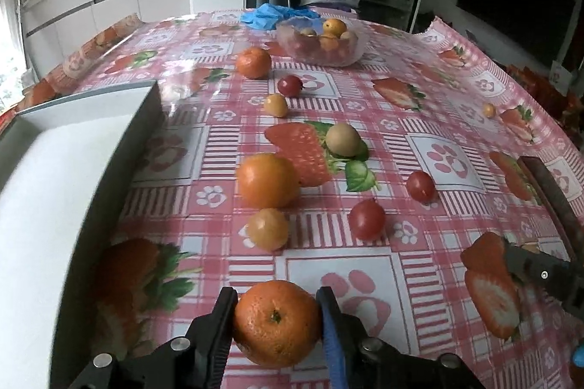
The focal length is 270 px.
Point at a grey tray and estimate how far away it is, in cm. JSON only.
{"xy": [59, 207], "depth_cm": 15.6}
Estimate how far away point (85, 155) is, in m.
0.189
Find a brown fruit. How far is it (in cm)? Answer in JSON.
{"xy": [343, 140], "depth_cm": 18.4}
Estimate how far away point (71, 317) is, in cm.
9.6
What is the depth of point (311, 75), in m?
0.282
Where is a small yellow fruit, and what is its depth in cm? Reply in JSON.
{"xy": [268, 229], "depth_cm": 14.1}
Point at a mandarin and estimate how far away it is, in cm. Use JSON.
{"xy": [276, 330], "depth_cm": 9.5}
